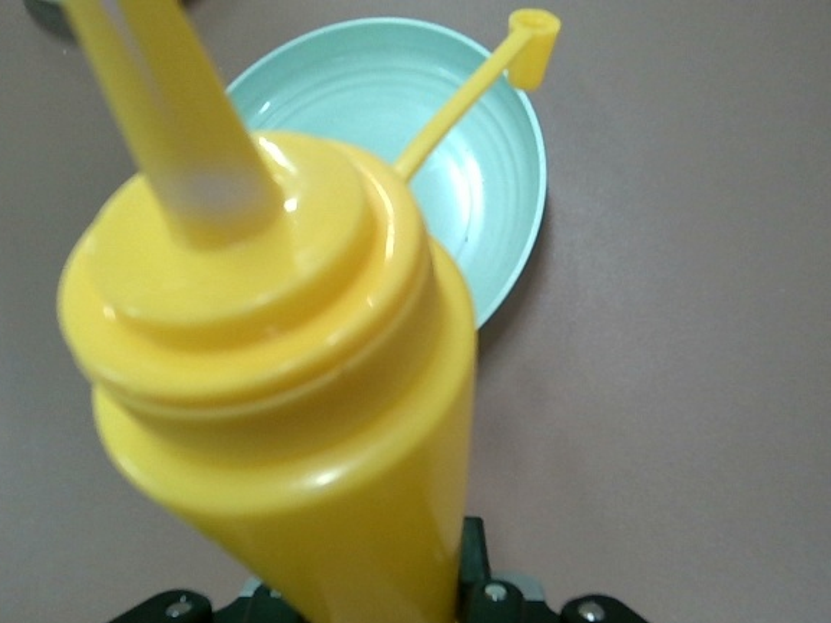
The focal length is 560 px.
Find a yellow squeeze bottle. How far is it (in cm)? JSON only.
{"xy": [264, 312], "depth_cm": 5.1}
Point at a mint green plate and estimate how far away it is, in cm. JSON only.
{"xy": [363, 82], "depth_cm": 30.3}
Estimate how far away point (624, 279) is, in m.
0.255
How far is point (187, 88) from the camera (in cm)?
4.6
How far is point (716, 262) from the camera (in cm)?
24.8
